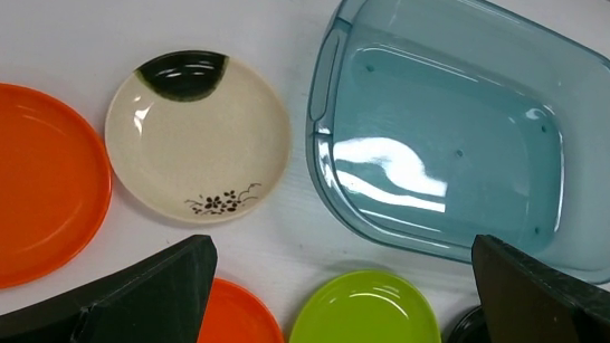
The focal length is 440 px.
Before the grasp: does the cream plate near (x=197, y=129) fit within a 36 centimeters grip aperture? yep
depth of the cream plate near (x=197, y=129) 38.0 centimeters
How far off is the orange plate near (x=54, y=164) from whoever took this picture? 33.4 centimeters
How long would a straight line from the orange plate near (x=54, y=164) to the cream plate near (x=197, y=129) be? 11.0 centimeters
